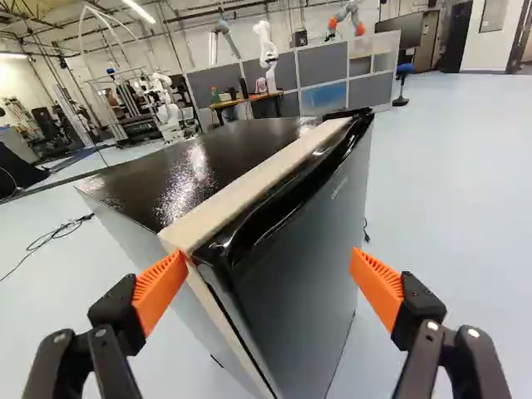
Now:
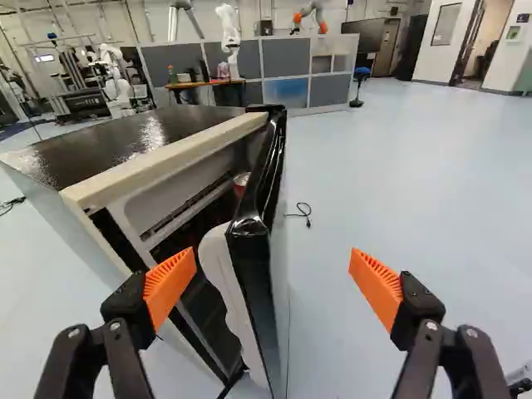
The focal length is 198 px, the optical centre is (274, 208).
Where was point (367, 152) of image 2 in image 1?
[423, 153]
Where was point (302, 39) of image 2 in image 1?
[338, 44]
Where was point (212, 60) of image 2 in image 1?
[250, 77]
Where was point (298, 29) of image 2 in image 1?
[333, 35]
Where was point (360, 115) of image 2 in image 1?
[406, 114]
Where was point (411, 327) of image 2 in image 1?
on the gripper
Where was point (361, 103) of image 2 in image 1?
[405, 101]
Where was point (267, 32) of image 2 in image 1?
[302, 43]
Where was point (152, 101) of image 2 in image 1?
[197, 122]
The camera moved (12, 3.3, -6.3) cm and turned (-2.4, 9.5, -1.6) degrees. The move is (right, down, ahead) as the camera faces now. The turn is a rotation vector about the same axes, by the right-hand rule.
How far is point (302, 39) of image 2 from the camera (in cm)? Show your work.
Same point in image 1: (338, 44)
Lens distortion: small
Without the rotation = (338, 44) rotated by (2.4, -9.5, 1.6) degrees = (309, 38)
Parallax in x = 309 - 302 = 7 px, too small to triangulate
Depth ≈ 312.9 cm
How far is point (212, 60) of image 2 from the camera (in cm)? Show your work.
Same point in image 1: (250, 77)
Lens distortion: small
Without the rotation = (250, 77) rotated by (2.4, -9.5, 1.6) degrees = (219, 59)
Parallax in x = 219 - 212 = 7 px, too small to triangulate
Depth ≈ 285.0 cm
